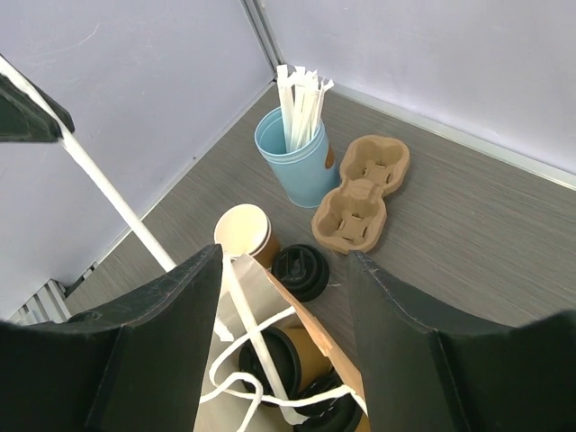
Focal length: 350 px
Camera distance of the spot at x=272, y=176?
(a) 1.399 meters
(b) 0.704 meters
(c) 0.178 meters
(d) 0.354 meters
(b)
Range to the spot at x=27, y=415?
(a) 0.045 meters
(b) 0.085 meters
(c) 0.162 meters
(a)
Quick check: how far is the spot at x=82, y=40 from the spot at x=27, y=415?
(a) 0.699 meters
(b) 0.328 meters
(a)
Depth reading at the spot at x=526, y=230?
(a) 0.506 meters
(b) 2.820 meters
(c) 0.897 meters
(d) 1.591 meters
(a)
For this image, determine the depth of the spot at x=237, y=164.
(a) 0.750 meters
(b) 1.648 meters
(a)
More than 1 meter between the camera and the spot at x=391, y=254?
(a) Yes
(b) No
(b)
The spot at x=391, y=254 and the spot at x=272, y=176: distance?
(a) 0.281 meters
(b) 0.154 meters
(a)
